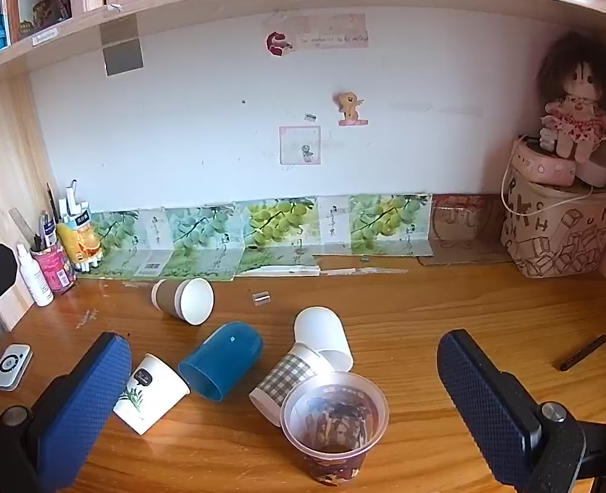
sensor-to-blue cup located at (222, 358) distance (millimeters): 425
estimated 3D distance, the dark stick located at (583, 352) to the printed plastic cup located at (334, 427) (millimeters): 370
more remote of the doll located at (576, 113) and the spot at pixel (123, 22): doll located at (576, 113)
